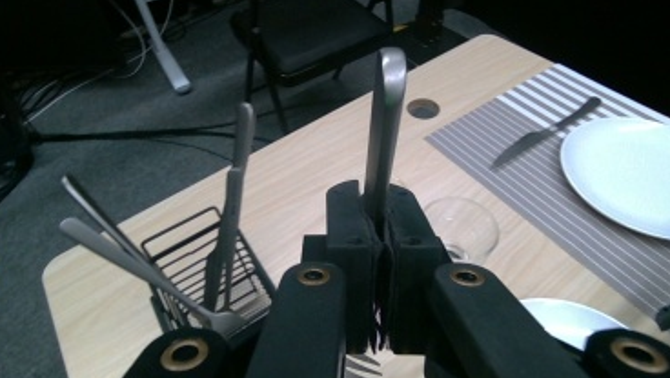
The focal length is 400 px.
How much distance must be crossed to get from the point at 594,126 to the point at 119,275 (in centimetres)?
64.1

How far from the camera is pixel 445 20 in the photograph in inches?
75.55

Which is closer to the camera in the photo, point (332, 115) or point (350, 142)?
point (350, 142)

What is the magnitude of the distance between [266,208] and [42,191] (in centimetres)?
132.5

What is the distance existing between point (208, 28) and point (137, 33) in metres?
0.353

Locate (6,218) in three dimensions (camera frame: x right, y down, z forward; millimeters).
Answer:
(-1128, 103, 1333)

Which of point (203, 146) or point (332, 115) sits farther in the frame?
point (203, 146)

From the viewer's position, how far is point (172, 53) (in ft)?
6.426

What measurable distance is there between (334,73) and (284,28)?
0.544 m

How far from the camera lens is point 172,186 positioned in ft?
4.569

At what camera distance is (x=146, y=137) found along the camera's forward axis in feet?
5.133

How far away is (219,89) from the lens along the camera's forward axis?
173.2 cm

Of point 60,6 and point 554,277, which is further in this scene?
point 60,6

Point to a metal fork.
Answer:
[385, 115]

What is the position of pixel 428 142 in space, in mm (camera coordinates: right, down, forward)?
(133, -66, 563)

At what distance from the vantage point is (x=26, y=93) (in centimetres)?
179.9

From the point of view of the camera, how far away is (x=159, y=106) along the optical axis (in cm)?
168.8

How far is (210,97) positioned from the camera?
1704 millimetres
